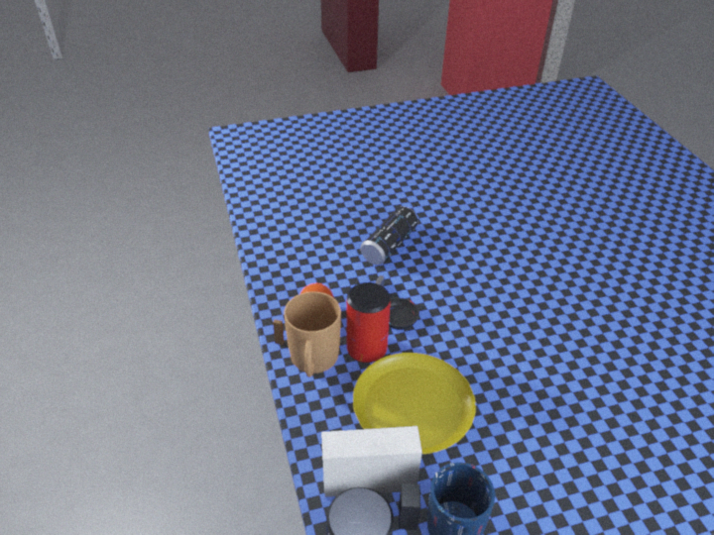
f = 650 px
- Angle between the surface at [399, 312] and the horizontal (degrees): 0
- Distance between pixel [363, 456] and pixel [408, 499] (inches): 3.0
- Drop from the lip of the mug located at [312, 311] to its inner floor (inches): 3.8
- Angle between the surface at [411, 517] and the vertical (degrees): 0
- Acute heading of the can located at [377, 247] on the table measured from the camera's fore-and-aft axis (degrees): 32
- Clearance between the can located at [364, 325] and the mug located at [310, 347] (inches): 0.4
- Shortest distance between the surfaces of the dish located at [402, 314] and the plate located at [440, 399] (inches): 2.4
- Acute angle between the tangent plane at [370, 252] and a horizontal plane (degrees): 90
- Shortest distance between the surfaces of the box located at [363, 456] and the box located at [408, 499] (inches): 0.8
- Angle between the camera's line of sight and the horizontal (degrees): 42
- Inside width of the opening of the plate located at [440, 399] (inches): 7.0
